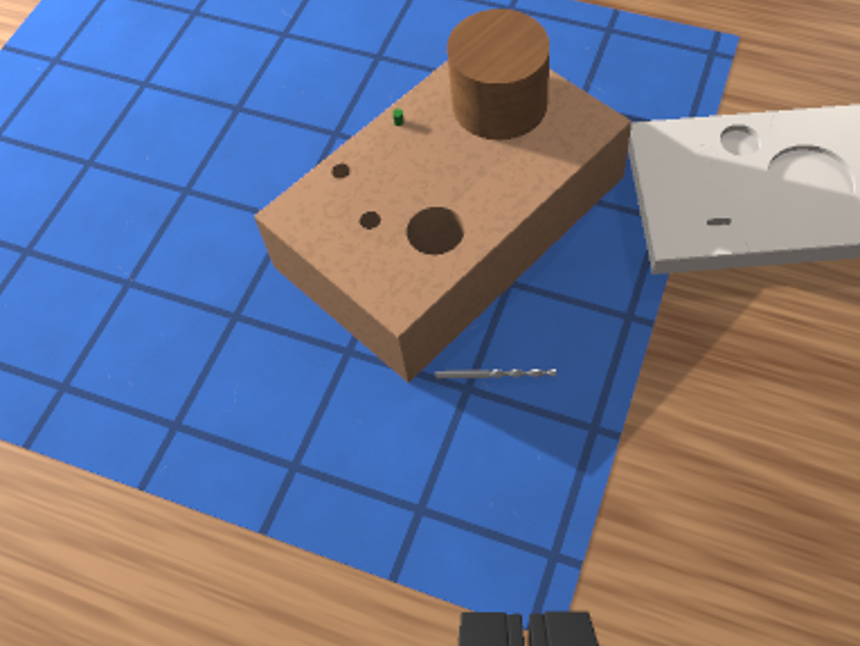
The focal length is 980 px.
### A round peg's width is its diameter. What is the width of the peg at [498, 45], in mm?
44

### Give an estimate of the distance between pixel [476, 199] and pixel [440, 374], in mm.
78

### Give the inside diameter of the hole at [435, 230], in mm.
25

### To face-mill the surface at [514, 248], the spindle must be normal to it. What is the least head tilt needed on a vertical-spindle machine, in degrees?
89

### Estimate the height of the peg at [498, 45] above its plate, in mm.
37

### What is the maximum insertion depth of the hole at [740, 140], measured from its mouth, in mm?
5

